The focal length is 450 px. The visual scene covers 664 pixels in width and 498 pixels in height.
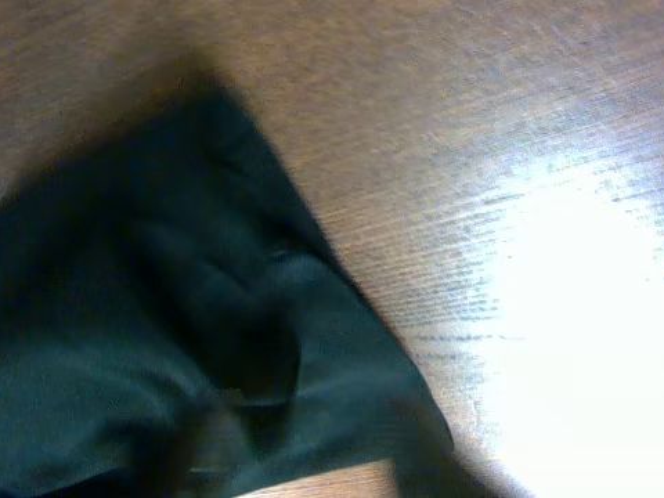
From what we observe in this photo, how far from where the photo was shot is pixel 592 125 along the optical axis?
0.146 m

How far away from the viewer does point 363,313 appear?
183mm

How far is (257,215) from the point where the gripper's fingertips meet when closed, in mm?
84

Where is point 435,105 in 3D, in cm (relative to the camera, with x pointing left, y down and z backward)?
(-3.2, -4.5, -14.3)

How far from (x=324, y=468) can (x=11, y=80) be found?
0.219 meters

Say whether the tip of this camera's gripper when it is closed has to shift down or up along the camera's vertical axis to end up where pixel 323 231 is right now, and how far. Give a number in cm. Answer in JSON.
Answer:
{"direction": "up", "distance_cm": 4.1}

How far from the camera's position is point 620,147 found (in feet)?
0.490

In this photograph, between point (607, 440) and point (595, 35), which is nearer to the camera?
point (595, 35)

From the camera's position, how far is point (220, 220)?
16.3 cm

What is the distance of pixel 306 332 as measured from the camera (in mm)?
187

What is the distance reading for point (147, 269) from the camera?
17.4cm

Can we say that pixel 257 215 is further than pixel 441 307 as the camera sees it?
No

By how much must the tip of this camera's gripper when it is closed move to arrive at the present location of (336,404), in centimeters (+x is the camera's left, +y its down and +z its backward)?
(-0.8, 3.8, -11.5)

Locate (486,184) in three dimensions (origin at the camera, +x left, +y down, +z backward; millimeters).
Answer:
(-52, -22, -156)

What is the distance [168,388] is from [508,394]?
0.154 meters

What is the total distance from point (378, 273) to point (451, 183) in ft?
0.143

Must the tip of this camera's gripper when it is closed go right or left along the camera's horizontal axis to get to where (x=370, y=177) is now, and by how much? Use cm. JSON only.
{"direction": "right", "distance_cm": 1.9}

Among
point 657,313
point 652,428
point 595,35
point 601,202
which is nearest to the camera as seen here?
point 595,35

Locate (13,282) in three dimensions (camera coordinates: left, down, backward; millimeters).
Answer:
(132, 14, -177)

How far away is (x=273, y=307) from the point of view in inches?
7.17

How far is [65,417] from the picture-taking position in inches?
8.31

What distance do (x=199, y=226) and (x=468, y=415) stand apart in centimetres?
15.0

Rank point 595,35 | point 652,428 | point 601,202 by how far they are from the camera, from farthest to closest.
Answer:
point 652,428 → point 601,202 → point 595,35

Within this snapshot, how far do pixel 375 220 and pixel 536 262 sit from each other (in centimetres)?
6.2

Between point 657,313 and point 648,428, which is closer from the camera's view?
point 657,313

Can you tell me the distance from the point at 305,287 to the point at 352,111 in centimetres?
6.9

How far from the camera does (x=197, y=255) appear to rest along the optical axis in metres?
0.170
